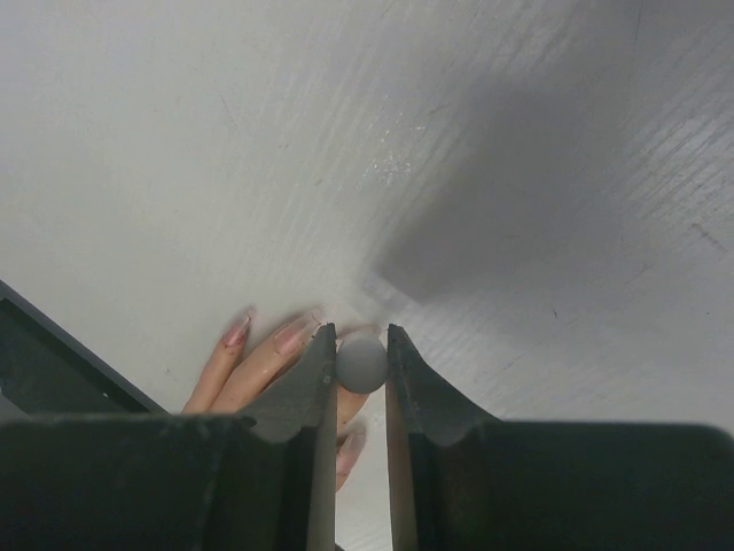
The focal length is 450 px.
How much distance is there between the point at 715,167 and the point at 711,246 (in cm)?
2.0

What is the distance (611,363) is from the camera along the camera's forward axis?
13.7 cm

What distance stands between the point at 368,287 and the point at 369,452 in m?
0.095

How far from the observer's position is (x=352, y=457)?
0.209m

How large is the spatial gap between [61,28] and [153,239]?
83 mm

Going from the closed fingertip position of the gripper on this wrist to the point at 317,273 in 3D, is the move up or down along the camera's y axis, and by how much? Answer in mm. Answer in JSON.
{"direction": "up", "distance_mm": 20}

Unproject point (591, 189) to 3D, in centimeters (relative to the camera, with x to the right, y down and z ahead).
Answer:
(5.7, -2.3, 11.4)

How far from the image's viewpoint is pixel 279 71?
0.435 feet

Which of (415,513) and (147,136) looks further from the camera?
(147,136)

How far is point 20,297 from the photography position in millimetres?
293

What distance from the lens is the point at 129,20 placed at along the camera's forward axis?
0.477 ft

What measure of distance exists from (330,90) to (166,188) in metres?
0.087

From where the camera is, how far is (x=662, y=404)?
0.448ft

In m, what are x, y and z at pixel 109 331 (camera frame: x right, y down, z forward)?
(-0.151, 0.029, 0.259)

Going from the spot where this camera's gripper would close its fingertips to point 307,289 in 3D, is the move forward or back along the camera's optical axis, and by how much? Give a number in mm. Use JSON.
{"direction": "forward", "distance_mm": 25}

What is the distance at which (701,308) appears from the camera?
117mm

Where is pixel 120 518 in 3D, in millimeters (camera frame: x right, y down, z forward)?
(-17, 16, 30)

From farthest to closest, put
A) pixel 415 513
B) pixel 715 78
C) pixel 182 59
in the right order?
1. pixel 182 59
2. pixel 715 78
3. pixel 415 513

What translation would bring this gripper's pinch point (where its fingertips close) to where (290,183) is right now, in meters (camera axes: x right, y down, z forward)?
(-0.025, -0.051, 0.002)

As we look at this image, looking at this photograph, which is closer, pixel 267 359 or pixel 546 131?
pixel 546 131

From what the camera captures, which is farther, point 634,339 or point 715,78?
point 634,339

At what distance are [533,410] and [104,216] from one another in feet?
0.659

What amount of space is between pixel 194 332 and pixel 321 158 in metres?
0.125

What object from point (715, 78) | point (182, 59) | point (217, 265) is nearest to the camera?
point (715, 78)

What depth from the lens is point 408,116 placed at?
124 millimetres

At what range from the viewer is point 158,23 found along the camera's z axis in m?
0.141

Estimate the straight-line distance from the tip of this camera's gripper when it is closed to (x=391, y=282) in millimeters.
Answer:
20
